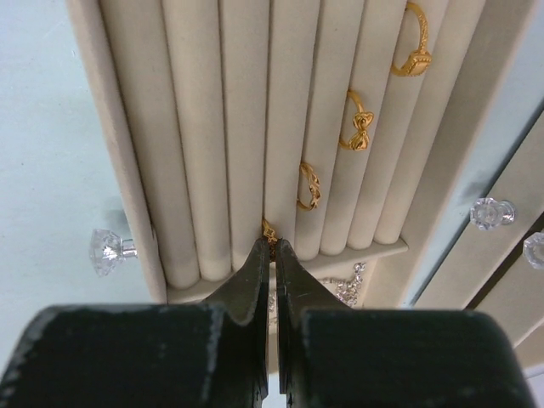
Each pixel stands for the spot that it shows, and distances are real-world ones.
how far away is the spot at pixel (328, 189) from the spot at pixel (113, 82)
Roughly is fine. 0.09 m
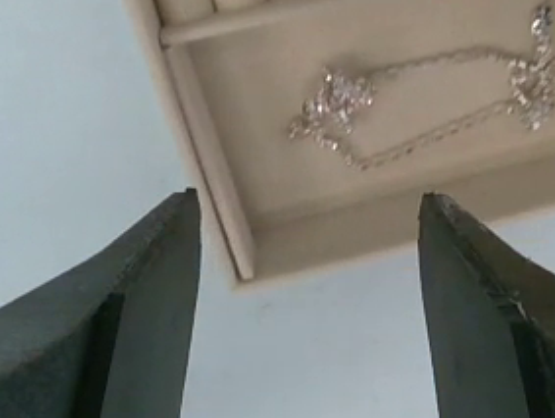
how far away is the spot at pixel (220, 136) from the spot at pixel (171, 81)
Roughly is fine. 0.04 m
